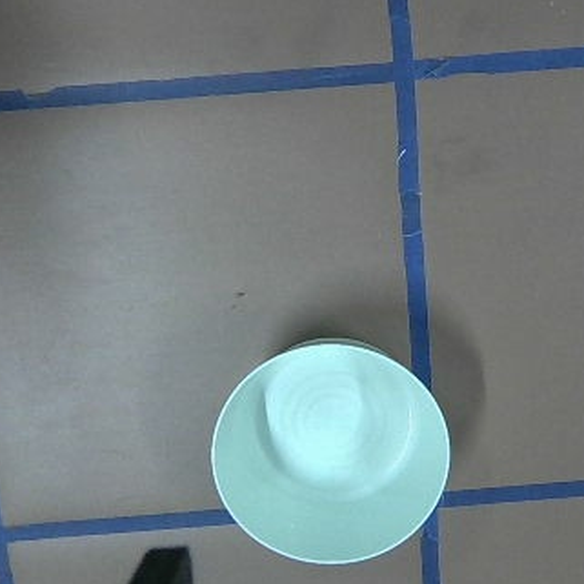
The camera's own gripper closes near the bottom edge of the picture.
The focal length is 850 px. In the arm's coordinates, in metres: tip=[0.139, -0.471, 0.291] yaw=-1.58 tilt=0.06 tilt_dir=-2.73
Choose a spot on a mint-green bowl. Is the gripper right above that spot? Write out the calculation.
Mint-green bowl: at (332, 448)
Spot straight below the gripper: (391, 273)
Gap right in the picture ≈ -0.035 m
Gap up in the picture ≈ -0.099 m
Picture right, in the arm's axes = (cos(yaw), sin(yaw)) = (cos(-1.58), sin(-1.58)) = (-0.009, -1.000)
Picture up, in the arm's axes = (-sin(yaw), cos(yaw)) = (1.000, -0.009)
Move = gap right × picture right + gap up × picture up = -0.035 × (-0.009, -1.000) + (-0.099) × (1.000, -0.009) = (-0.099, 0.036) m
New position = tip + move = (0.139, -0.471) + (-0.099, 0.036) = (0.040, -0.435) m
Length of the move = √((-0.099)² + 0.036²) = 0.105 m
Lined up (within 0.02 m)? 0.105 ≥ 0.02, so no
